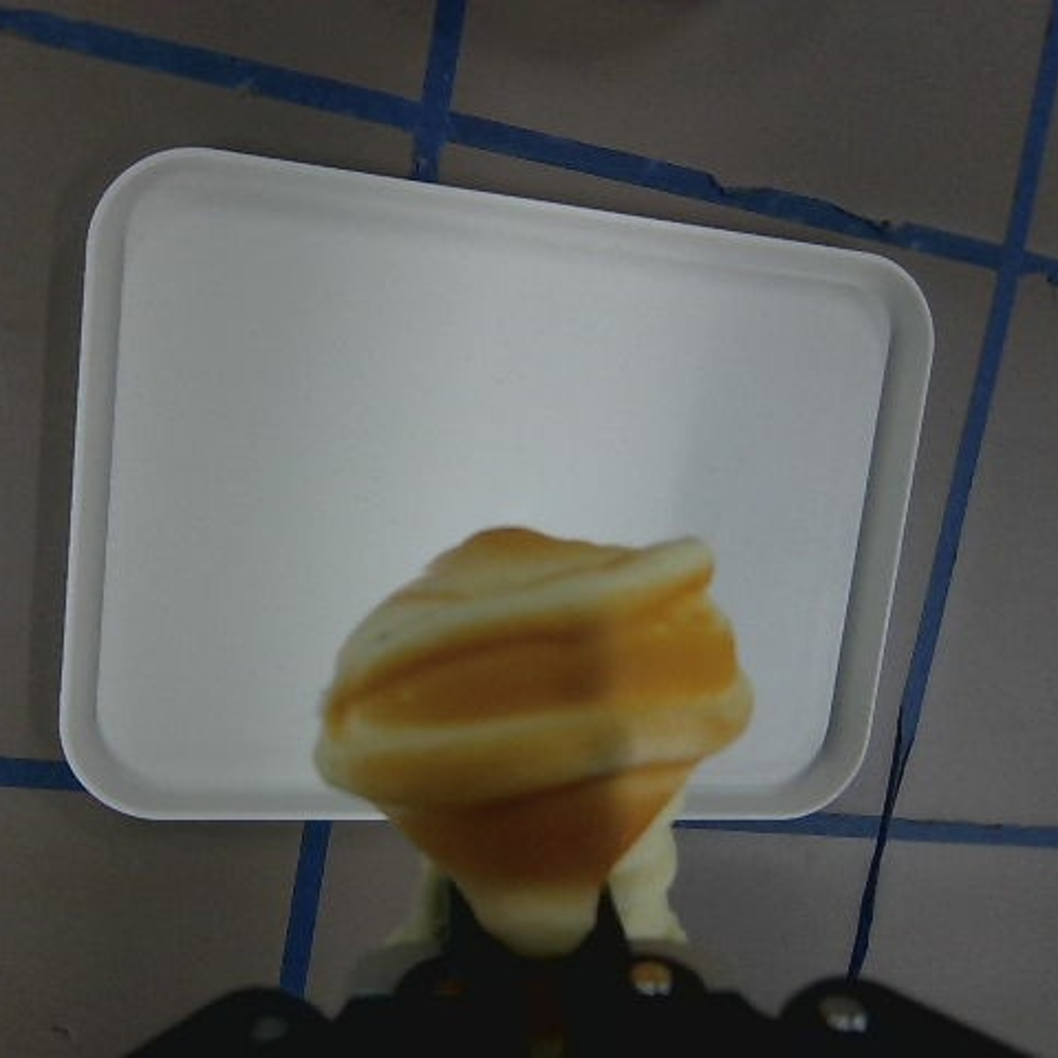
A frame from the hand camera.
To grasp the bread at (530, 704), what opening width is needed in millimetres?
45
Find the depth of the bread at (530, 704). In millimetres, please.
119
